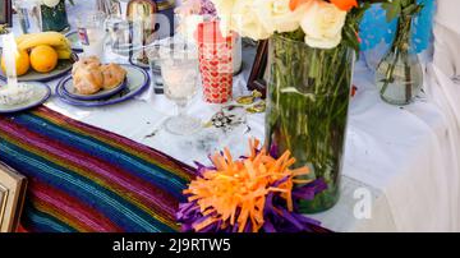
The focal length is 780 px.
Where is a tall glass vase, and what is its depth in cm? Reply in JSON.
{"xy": [309, 110], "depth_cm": 114.6}
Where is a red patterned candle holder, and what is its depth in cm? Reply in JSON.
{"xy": [215, 61], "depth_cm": 145.1}
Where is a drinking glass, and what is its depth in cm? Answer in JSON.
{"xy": [180, 84], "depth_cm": 139.5}
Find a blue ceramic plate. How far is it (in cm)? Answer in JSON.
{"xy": [118, 97], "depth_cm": 150.8}
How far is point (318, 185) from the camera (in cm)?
116.1
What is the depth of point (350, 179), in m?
1.253
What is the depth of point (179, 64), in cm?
139.3
